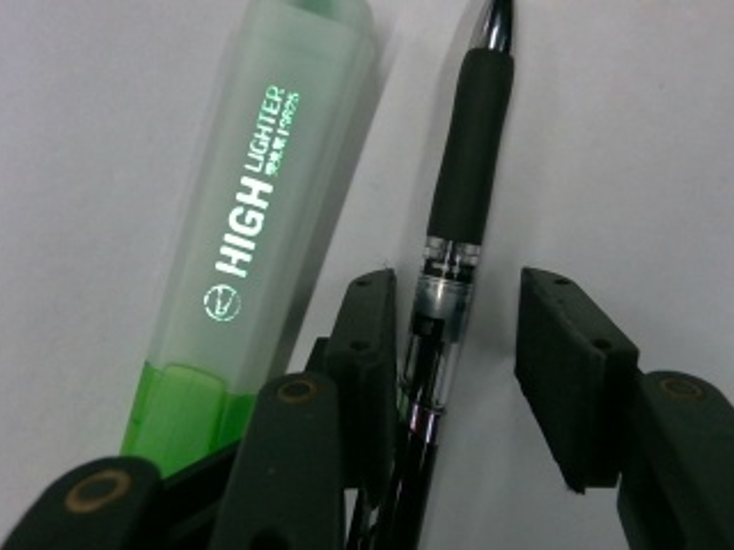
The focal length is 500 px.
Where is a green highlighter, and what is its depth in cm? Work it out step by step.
Pixel: (267, 189)
Endpoints: (188, 216), (318, 252)
Apparent size = √((318 - 188)² + (252 - 216)²) = 135 px
True size ≈ 2.8 cm
Depth = focal length × true size / apparent size = 500 × 2.8 / 135 = 10.4 cm
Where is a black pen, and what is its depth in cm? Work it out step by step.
Pixel: (462, 191)
Endpoints: (419, 270), (471, 280)
Apparent size = √((471 - 419)² + (280 - 270)²) = 53 px
True size ≈ 1.1 cm
Depth = focal length × true size / apparent size = 500 × 1.1 / 53 = 10.4 cm
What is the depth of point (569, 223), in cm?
11.2
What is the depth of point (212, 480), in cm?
6.5
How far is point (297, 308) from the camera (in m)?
0.112
